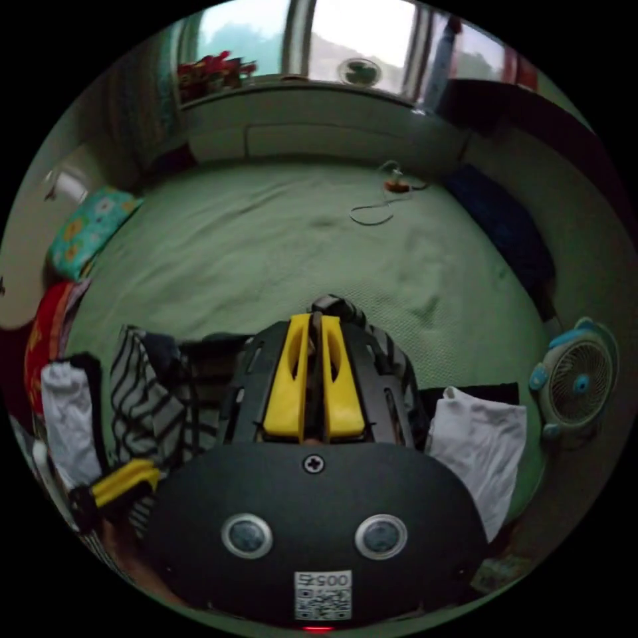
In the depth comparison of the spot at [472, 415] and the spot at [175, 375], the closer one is the spot at [472, 415].
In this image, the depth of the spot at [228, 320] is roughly 34 centimeters.
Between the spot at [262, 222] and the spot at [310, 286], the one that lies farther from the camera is the spot at [262, 222].
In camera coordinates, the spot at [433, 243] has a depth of 50 centimeters.
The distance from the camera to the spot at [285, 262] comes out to 42 centimeters.
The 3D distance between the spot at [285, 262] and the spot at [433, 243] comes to 47 centimeters.
